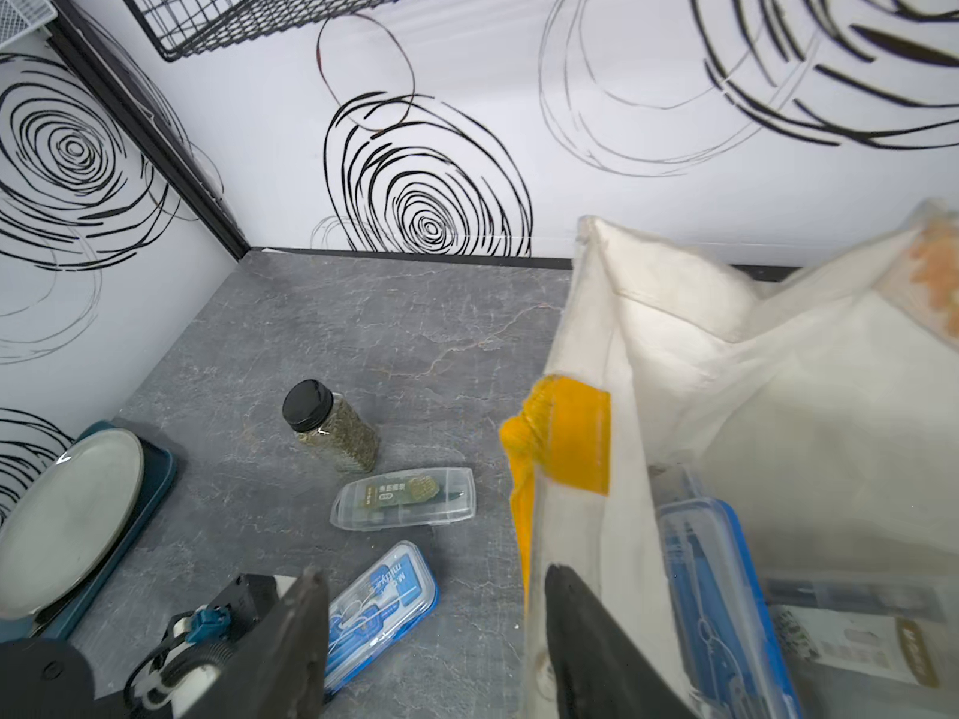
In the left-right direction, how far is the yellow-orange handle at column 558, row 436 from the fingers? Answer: 4.5 centimeters to the right
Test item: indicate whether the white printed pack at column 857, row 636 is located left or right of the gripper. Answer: right
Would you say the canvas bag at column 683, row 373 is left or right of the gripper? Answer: right
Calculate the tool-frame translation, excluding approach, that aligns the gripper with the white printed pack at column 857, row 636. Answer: 18.5 centimeters to the right / 9.4 centimeters down
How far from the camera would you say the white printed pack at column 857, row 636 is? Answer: around 17.8 centimeters
